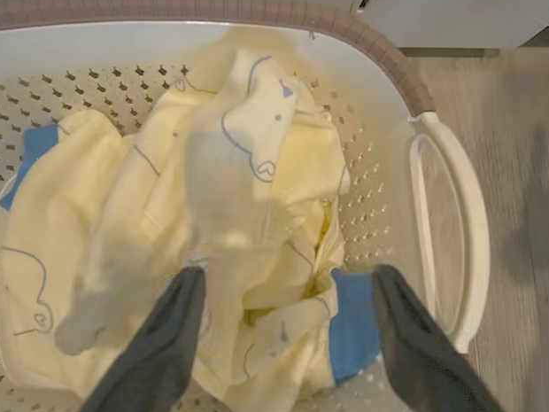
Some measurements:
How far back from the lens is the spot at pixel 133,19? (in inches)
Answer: 8.5 in
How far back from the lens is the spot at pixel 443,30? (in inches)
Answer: 13.5 in
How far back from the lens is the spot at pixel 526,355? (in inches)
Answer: 14.7 in
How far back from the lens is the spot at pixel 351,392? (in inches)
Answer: 8.5 in
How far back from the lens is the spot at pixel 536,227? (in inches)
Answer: 15.6 in
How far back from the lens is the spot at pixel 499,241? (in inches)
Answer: 15.3 in
